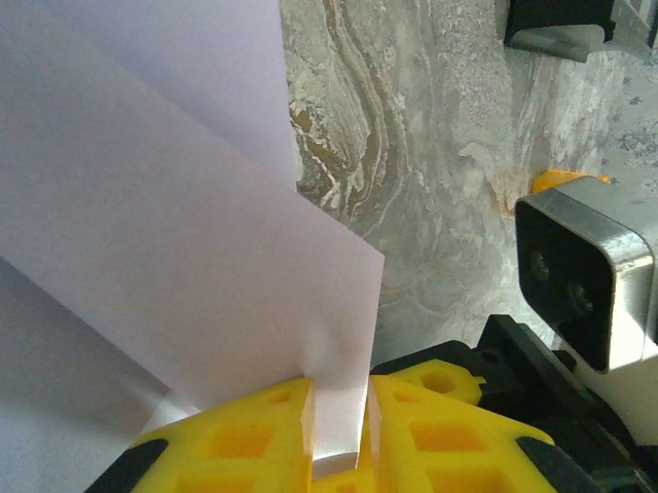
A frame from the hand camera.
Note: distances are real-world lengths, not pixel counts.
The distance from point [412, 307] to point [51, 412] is 138 millimetres.
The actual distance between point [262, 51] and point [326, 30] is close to 22 millimetres.
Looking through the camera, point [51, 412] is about 71 millimetres away.
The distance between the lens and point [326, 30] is 99 millimetres.
